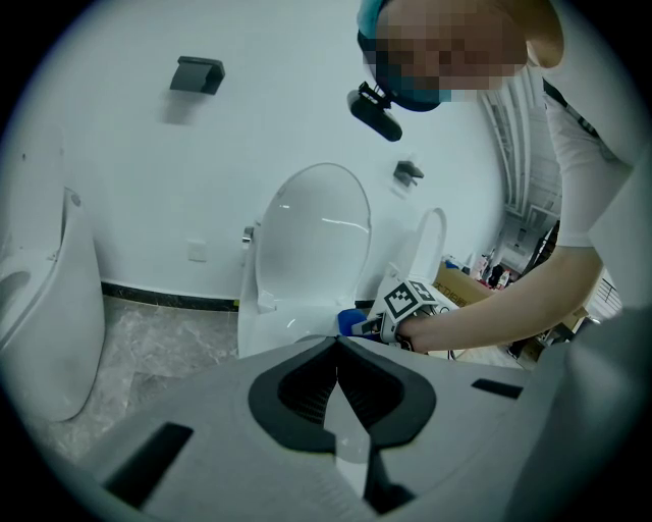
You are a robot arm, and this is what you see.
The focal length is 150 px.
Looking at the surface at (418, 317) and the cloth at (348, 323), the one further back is the cloth at (348, 323).
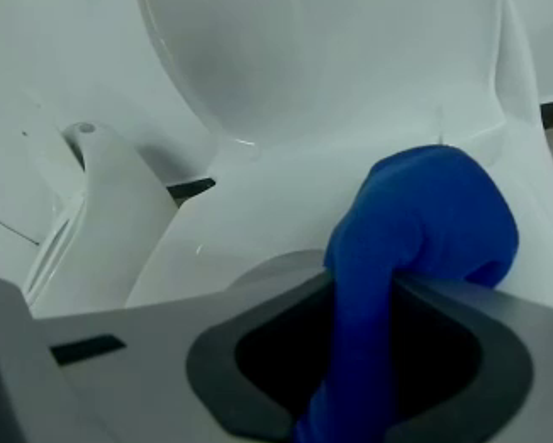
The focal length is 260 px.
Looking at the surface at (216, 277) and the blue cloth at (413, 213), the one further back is the surface at (216, 277).
